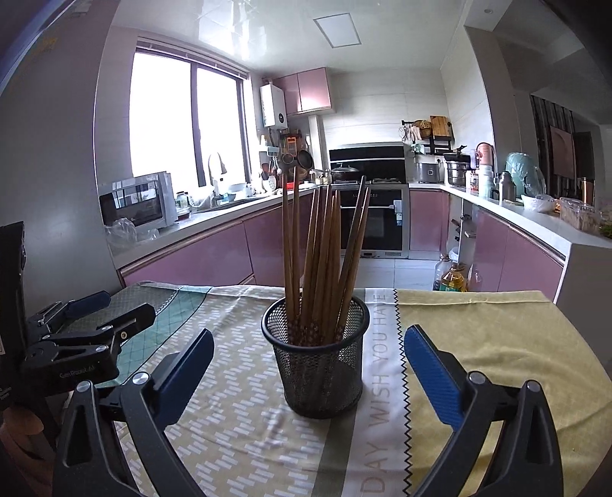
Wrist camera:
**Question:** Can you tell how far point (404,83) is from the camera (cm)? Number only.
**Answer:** 203.1

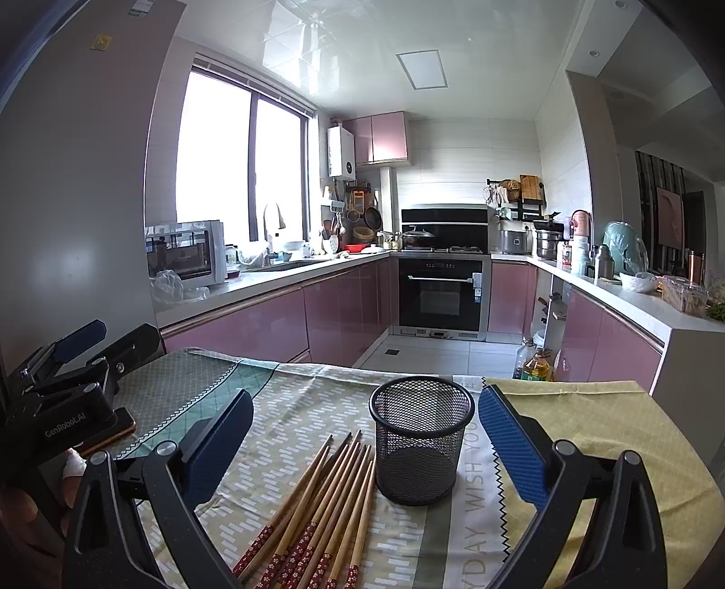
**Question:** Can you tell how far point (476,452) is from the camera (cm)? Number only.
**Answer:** 27.2

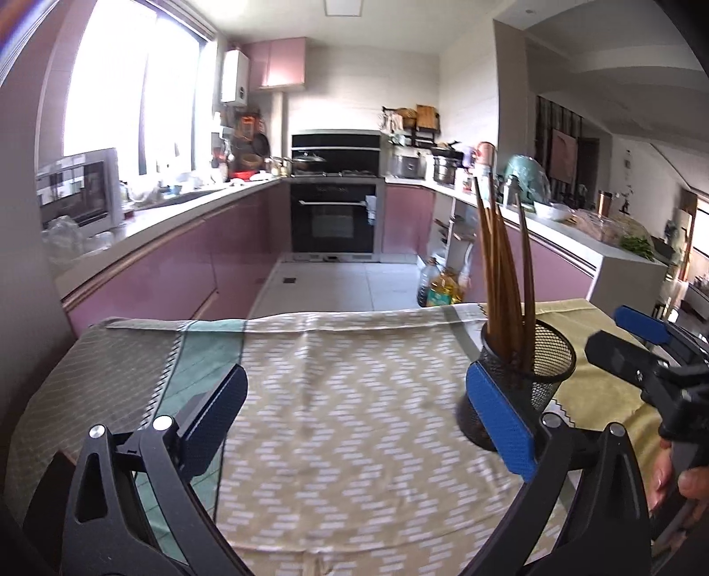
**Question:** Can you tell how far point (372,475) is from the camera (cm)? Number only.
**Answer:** 18.1

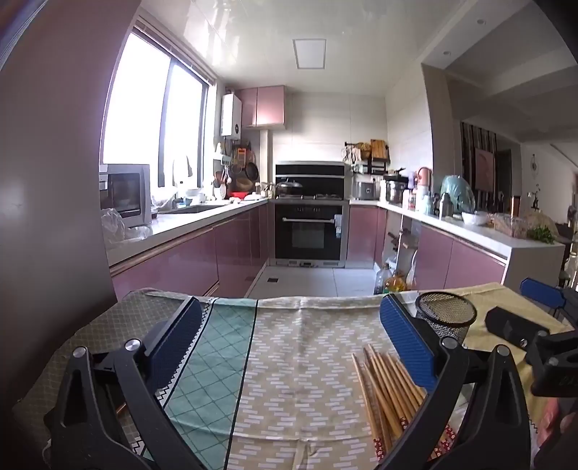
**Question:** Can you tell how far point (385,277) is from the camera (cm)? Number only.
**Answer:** 175.0

